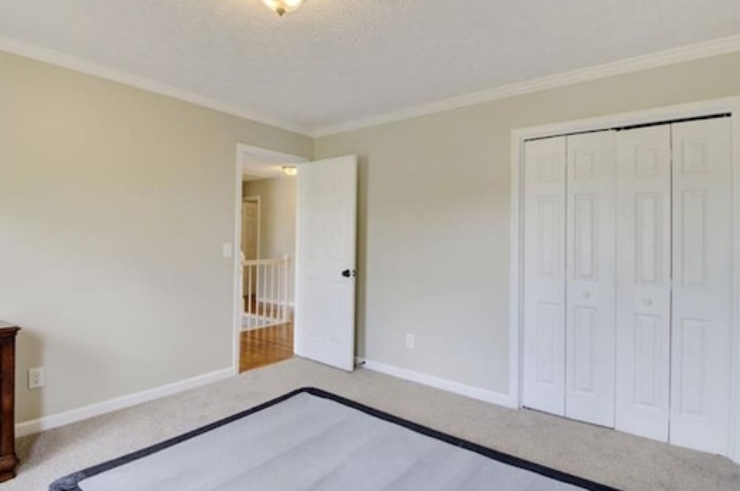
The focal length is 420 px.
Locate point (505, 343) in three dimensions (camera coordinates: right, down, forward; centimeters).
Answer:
(100, 73, 313)

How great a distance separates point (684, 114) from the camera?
2496 mm

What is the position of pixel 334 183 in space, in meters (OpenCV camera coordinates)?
(-0.35, -0.60, 4.01)

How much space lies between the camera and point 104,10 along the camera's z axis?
81.7 inches

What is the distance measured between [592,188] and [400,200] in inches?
60.0

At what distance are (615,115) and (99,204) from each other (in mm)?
3435

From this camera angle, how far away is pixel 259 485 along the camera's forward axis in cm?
155

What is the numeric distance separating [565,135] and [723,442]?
206 centimetres

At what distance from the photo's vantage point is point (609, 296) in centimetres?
276

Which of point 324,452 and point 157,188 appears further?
point 157,188

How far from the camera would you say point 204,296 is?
340 centimetres

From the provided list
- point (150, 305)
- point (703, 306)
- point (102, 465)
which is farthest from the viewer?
point (150, 305)

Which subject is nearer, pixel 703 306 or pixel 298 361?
pixel 703 306

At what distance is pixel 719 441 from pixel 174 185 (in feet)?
12.8

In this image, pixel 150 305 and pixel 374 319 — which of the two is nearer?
pixel 150 305

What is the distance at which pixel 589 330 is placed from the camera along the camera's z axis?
112 inches

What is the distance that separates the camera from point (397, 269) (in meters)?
3.75

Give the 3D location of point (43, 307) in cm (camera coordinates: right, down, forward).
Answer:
(-202, 39, 253)

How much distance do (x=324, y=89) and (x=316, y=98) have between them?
0.67 ft

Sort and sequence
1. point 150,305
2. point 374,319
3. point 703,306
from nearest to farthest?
point 703,306 < point 150,305 < point 374,319

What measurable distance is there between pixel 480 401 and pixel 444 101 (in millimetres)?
2379

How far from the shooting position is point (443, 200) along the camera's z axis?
345 cm

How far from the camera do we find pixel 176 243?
3.19 m
